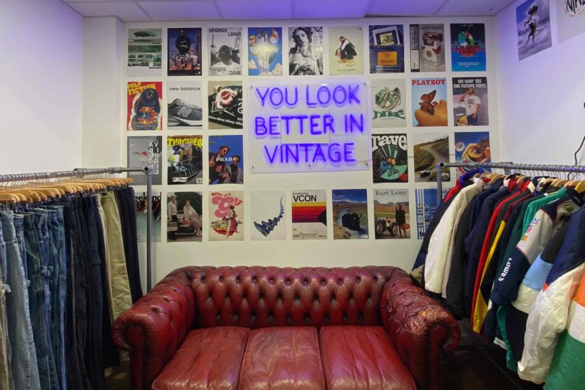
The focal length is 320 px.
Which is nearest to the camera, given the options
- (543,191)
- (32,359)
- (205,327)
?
(32,359)

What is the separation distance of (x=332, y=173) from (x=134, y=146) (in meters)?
1.69

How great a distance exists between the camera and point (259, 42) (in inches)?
107

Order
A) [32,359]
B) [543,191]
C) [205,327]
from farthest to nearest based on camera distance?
[205,327] > [543,191] > [32,359]

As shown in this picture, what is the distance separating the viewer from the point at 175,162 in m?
2.72

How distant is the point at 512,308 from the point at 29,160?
9.71ft

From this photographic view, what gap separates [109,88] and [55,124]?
516 millimetres

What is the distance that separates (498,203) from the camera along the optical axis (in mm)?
1837

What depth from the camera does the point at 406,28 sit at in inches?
107

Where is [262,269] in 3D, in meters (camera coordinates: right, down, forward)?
(-0.23, 0.58, 2.51)

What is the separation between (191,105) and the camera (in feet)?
8.96

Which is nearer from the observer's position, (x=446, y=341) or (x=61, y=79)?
(x=446, y=341)

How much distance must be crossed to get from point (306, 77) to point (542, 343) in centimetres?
231

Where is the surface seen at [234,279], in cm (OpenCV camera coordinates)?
(-44, 64, 243)

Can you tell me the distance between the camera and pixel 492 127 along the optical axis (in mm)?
2738

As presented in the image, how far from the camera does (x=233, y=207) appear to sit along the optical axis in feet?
8.90

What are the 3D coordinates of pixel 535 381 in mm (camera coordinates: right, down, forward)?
(1059, 811, 1408)

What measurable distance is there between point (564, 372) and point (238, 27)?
298 cm

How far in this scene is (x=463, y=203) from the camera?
2.11 meters

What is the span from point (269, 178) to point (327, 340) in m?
1.32

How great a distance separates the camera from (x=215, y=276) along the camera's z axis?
245 centimetres

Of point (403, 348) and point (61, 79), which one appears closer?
point (403, 348)

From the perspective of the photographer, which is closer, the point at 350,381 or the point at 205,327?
the point at 350,381
